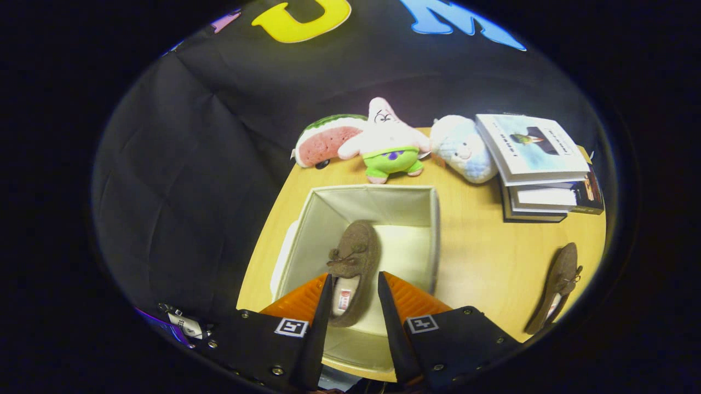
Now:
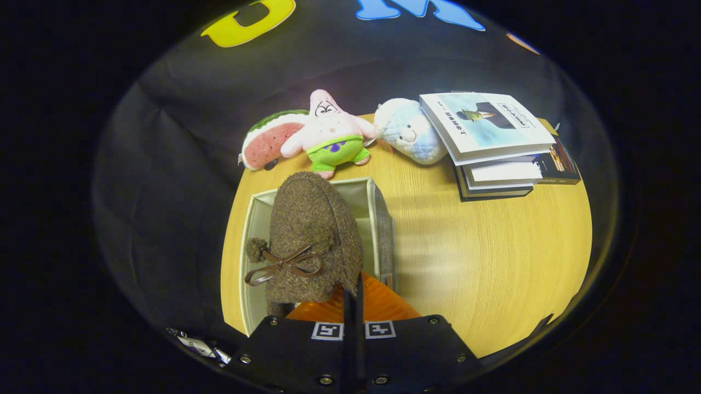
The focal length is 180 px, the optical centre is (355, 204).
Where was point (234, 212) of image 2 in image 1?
[277, 205]
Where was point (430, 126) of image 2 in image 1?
[485, 145]
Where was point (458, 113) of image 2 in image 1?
[511, 135]
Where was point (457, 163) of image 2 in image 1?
[507, 184]
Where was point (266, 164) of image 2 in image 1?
[317, 163]
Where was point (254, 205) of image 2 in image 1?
[312, 199]
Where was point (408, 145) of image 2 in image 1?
[462, 162]
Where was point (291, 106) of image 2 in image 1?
[348, 110]
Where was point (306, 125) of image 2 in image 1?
[364, 130]
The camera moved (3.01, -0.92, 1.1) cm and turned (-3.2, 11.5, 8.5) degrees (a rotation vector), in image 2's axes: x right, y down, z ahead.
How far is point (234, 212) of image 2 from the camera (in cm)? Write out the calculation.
In image 1: (277, 205)
Lens distortion: too large to triangulate
Depth by eye ≈ 51.7 cm
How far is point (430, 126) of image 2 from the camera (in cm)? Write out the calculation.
In image 1: (485, 145)
Lens distortion: too large to triangulate
Depth by eye ≈ 28.9 cm
